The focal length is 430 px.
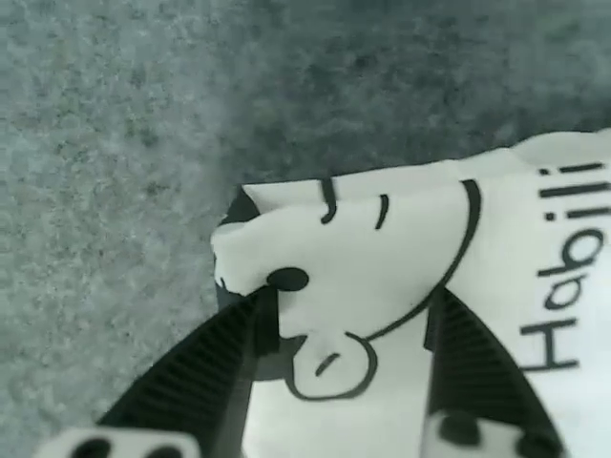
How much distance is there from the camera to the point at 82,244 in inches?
5.80

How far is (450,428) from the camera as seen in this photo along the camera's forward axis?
0.242 ft

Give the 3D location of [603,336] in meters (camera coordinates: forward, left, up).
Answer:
(0.132, -0.091, -0.033)

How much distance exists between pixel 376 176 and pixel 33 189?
0.366 feet

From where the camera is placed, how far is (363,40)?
0.434 ft

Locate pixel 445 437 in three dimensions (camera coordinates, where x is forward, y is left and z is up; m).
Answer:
(0.072, -0.023, -0.035)

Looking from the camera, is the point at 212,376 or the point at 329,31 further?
the point at 329,31

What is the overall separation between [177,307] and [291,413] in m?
0.05

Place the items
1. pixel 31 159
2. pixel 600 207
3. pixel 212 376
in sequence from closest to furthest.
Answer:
pixel 212 376 < pixel 600 207 < pixel 31 159

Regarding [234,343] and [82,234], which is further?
[82,234]

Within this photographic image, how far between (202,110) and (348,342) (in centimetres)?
8.7

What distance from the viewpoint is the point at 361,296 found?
131mm

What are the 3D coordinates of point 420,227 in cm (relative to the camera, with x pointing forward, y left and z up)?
(12.4, -3.3, 0.1)

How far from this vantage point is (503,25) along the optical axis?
0.13 metres

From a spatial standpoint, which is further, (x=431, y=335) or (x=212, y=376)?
(x=431, y=335)

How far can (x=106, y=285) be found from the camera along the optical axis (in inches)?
5.96

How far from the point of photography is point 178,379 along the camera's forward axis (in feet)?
0.30

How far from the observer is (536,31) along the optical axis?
13.2 centimetres

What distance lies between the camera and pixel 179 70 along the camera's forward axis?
134mm

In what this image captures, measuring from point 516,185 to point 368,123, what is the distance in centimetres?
4.8

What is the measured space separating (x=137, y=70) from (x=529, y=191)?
0.12 metres

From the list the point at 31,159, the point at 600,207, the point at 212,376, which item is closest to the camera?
the point at 212,376

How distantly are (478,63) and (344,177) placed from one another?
2.16 inches
